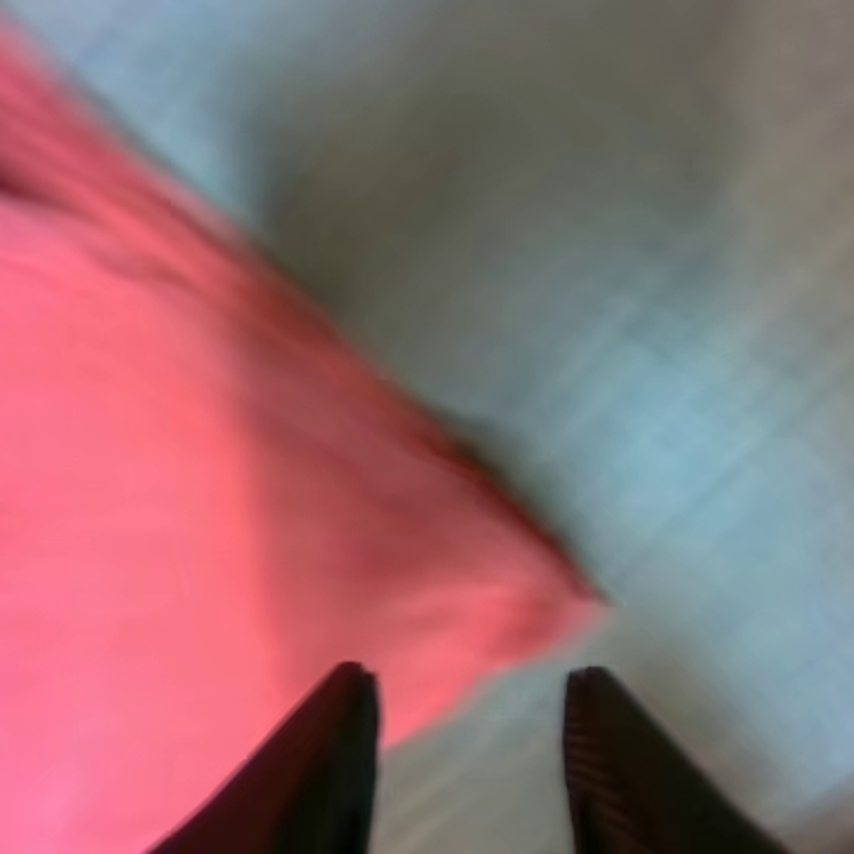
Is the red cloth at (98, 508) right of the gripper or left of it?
left
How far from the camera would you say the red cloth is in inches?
6.1 inches
